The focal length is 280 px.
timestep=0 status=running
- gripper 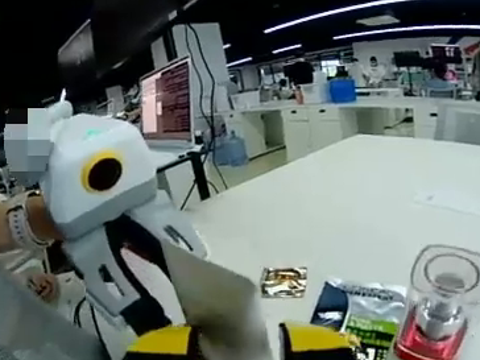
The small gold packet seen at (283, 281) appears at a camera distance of 34.8 cm.
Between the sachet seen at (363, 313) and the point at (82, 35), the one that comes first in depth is the sachet seen at (363, 313).
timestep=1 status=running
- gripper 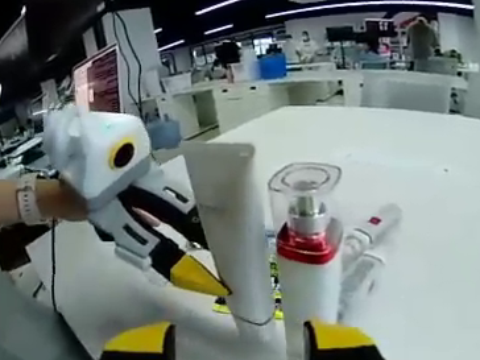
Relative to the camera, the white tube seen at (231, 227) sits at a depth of 17.4 cm.
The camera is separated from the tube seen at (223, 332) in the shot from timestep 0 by 10.2 cm.
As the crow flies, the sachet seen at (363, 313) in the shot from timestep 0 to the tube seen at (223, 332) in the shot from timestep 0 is 22.4 cm.
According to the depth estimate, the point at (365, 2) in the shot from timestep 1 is 435.6 cm from the camera.
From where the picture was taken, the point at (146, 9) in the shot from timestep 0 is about 52.5 cm away.
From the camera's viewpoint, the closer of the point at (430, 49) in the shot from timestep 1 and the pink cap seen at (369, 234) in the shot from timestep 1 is the pink cap seen at (369, 234) in the shot from timestep 1.
